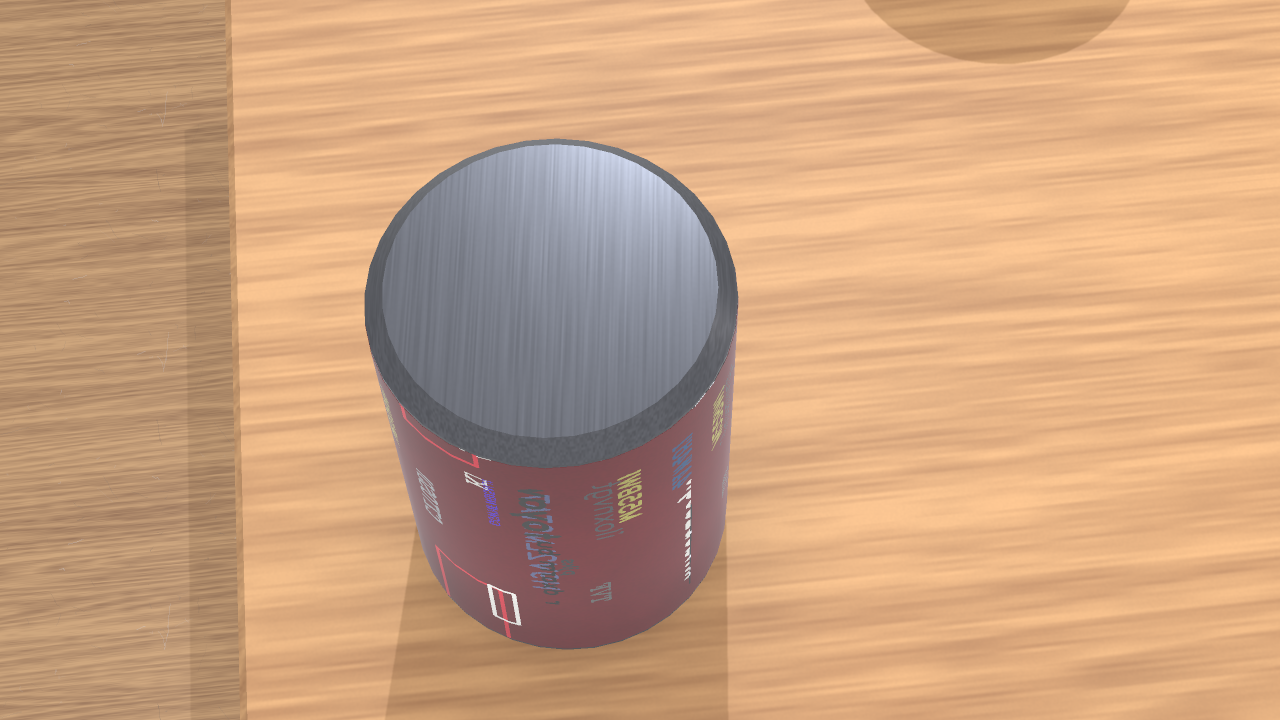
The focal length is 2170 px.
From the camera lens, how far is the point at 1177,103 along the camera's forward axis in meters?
0.574

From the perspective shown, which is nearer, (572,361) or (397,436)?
(572,361)

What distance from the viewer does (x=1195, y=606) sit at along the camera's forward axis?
0.509 metres

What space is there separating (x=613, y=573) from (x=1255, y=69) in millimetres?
239

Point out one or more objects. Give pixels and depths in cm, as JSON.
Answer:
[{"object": "can", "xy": [559, 386], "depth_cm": 41.5}]

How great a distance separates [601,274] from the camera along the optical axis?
42.6cm

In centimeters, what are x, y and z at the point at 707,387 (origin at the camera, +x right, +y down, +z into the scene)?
(1.3, 0.5, 41.8)

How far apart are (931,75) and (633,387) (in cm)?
20.0

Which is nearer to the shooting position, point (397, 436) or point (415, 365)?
point (415, 365)

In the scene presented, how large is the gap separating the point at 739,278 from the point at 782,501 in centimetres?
6.3

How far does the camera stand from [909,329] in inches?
21.42

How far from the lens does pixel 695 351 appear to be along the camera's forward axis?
418 millimetres

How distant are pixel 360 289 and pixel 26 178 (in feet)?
3.233

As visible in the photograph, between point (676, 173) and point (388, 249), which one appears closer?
point (388, 249)

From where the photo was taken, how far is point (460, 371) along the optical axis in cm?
41.6

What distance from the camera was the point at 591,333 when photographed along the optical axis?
0.420m

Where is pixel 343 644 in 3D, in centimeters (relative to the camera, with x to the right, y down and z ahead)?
(-6.9, 6.7, 50.7)

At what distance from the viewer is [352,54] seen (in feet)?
1.919
